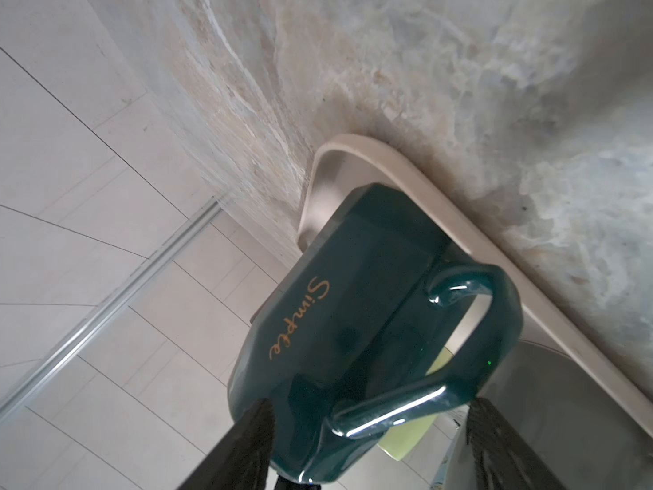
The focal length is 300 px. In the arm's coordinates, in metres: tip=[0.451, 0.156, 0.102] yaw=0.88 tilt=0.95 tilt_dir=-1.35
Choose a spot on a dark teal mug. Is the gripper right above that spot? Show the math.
Dark teal mug: at (353, 326)
Spot straight below the gripper: (460, 279)
Error right in the image ≈ -0.022 m
Error up in the image ≈ -0.013 m
Image right, in the arm's axes = (cos(yaw), sin(yaw)) = (cos(0.88), sin(0.88)) = (0.637, 0.771)
Image up, in the arm's axes = (-sin(yaw), cos(yaw)) = (-0.771, 0.637)
Move = error right * image right + error up * image up = -0.022 * (0.637, 0.771) + (-0.013) * (-0.771, 0.637) = (-0.004, -0.025) m
New position = tip + move = (0.451, 0.156) + (-0.004, -0.025) = (0.447, 0.131) m
Distance to move = sqrt((-0.004)^2 + (-0.025)^2) = 0.025 m
Lined up (within 0.02 m)? 0.025 >= 0.02, so no
